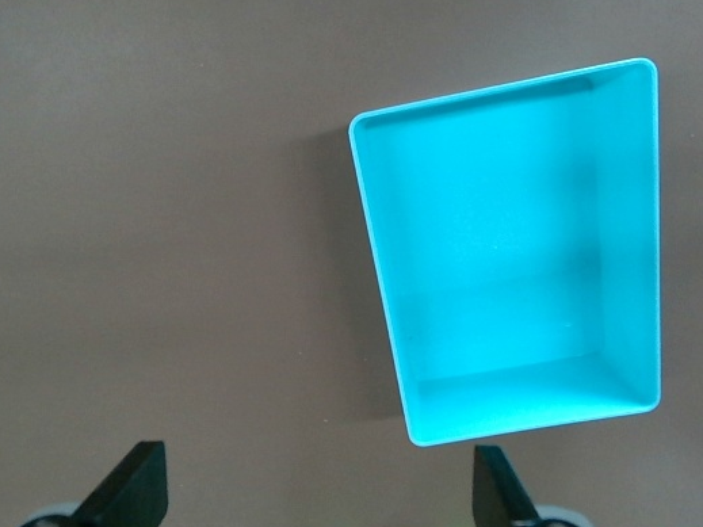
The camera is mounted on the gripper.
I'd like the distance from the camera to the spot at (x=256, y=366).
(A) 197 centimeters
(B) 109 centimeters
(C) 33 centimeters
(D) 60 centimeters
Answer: (D) 60 centimeters
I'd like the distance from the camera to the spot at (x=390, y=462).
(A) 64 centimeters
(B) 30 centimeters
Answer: (A) 64 centimeters
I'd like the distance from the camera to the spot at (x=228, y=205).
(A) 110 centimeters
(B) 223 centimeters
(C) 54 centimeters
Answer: (C) 54 centimeters
